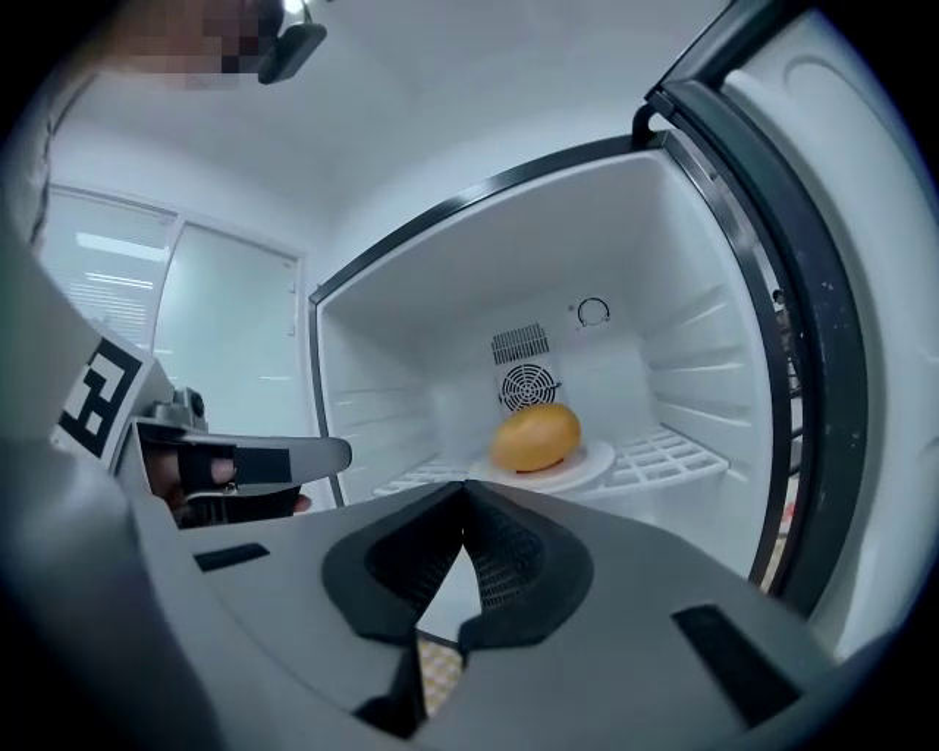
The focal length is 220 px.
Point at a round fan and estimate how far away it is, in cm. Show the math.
Location: (530, 385)
Opposite edges: (500, 392), (552, 380)
Size in pixels = √((552 - 500)² + (392 - 380)²) = 53 px
Actual size ≈ 8.3 cm
Depth = focal length × actual size / size in pixels = 220 × 8.3 / 53 = 34.5 cm
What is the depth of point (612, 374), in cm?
28.6
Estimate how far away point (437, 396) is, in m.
0.409
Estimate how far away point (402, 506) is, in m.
0.075
